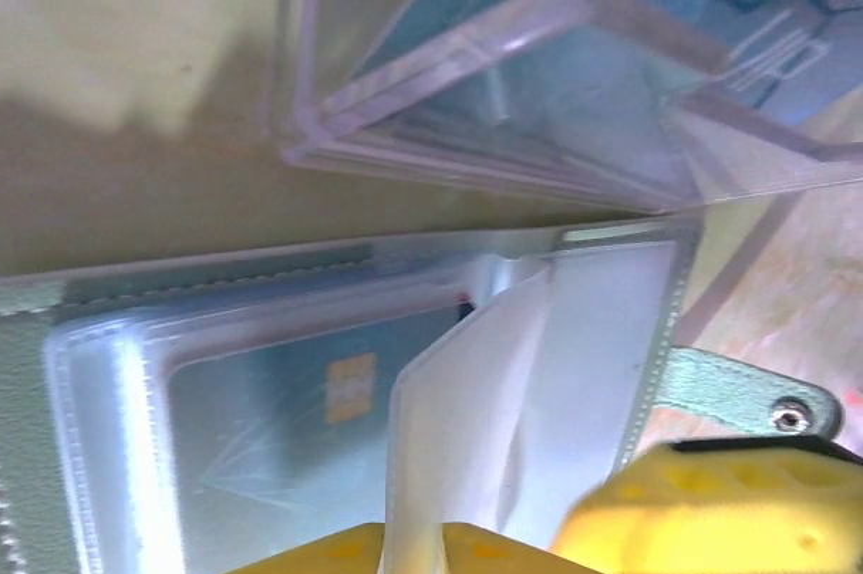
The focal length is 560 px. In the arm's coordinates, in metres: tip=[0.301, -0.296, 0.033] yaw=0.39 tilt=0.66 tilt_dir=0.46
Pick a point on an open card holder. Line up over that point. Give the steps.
Open card holder: pixel (10, 428)
Going straight down, the gripper lands at: (414, 515)
Offset right in the picture ≈ -0.050 m
Offset up in the picture ≈ 0.027 m
Picture right, in the arm's axes = (cos(yaw), sin(yaw)) = (cos(0.39), sin(0.39)) = (0.925, 0.380)
Picture up, in the arm's axes = (-sin(yaw), cos(yaw)) = (-0.380, 0.925)
Move = offset right × picture right + offset up × picture up = -0.050 × (0.925, 0.380) + 0.027 × (-0.380, 0.925) = (-0.057, 0.006) m
Target = tip + move = (0.301, -0.296) + (-0.057, 0.006) = (0.244, -0.290) m
Distance to move = √((-0.057)² + 0.006²) = 0.057 m
Lined up to begin with (within 0.02 m)? 0.057 ≥ 0.02, so no
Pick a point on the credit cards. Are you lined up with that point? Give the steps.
Credit cards: pixel (310, 412)
Going straight down, the gripper lands at: (414, 515)
Offset right in the picture ≈ -0.015 m
Offset up in the picture ≈ 0.022 m
Picture right, in the arm's axes = (cos(yaw), sin(yaw)) = (cos(0.39), sin(0.39)) = (0.925, 0.380)
Picture up, in the arm's axes = (-sin(yaw), cos(yaw)) = (-0.380, 0.925)
Move = offset right × picture right + offset up × picture up = -0.015 × (0.925, 0.380) + 0.022 × (-0.380, 0.925) = (-0.022, 0.015) m
Target = tip + move = (0.301, -0.296) + (-0.022, 0.015) = (0.279, -0.281) m
Distance to move = √((-0.022)² + 0.015²) = 0.027 m
Lined up (within 0.02 m)? 0.027 ≥ 0.02, so no
